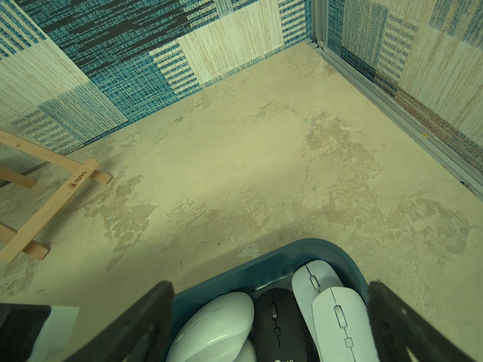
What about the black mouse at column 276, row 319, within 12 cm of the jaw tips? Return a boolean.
false
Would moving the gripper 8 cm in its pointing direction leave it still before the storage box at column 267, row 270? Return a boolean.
true
